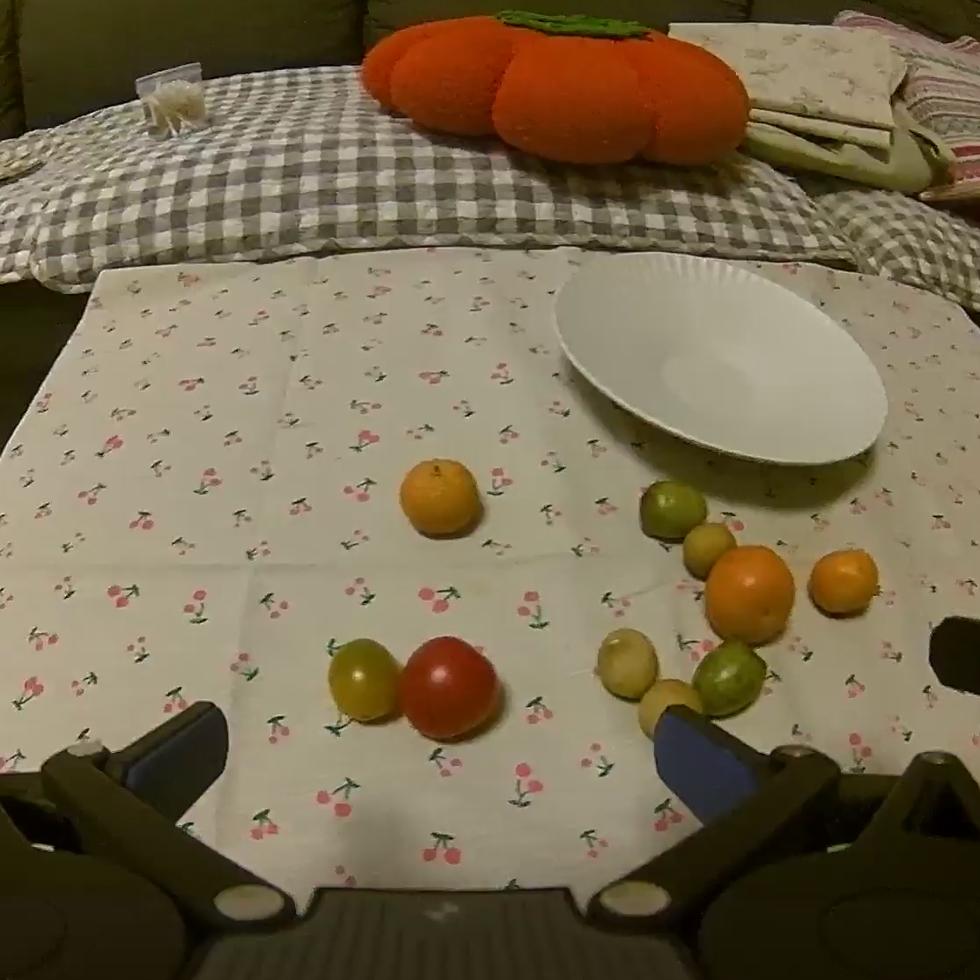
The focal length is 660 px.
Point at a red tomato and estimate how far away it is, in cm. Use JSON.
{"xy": [447, 680], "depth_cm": 23.8}
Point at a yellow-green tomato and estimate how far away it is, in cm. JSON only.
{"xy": [364, 672], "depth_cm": 24.6}
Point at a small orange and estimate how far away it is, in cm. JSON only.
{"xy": [750, 588], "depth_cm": 25.5}
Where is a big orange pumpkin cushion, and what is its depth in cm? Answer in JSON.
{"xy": [589, 92], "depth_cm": 40.5}
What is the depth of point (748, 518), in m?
0.32
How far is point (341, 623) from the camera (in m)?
0.28
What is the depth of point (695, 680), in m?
0.25
